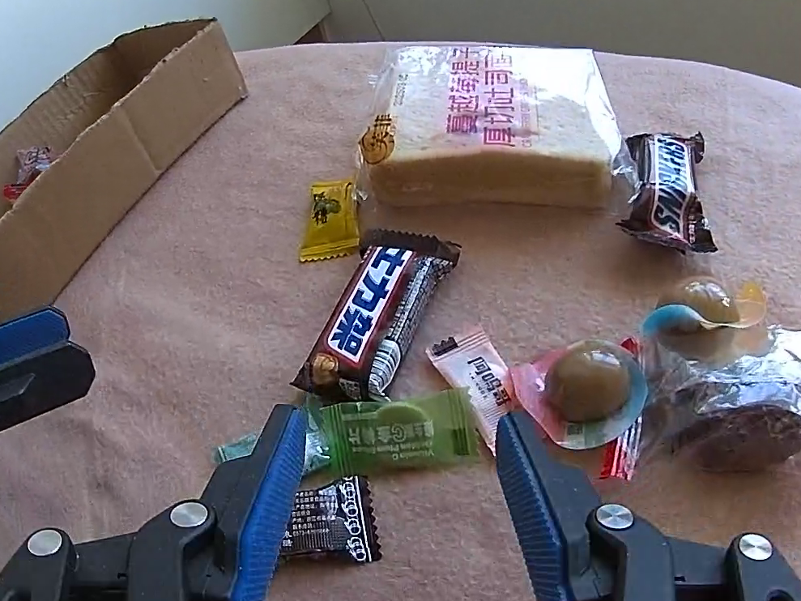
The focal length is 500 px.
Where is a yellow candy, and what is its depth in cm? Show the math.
Position in the image: (328, 219)
Endpoints: (306, 222), (357, 217)
Size in the image = √((357 − 306)² + (222 − 217)²) = 51 px
Real size ≈ 2.4 cm
Depth = focal length × real size / size in the image = 500 × 2.4 / 51 = 23.5 cm
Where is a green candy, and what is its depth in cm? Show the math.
Position in the image: (396, 441)
Endpoints: (324, 441), (474, 426)
Size in the image = √((474 − 324)² + (441 − 426)²) = 151 px
Real size ≈ 4.8 cm
Depth = focal length × real size / size in the image = 500 × 4.8 / 151 = 15.9 cm
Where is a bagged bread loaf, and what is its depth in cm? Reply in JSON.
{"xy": [492, 138], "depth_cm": 19.3}
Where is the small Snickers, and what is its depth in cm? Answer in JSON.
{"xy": [668, 191], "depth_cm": 17.5}
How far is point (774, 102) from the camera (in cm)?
21.7
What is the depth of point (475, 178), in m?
0.200
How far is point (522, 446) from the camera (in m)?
0.100
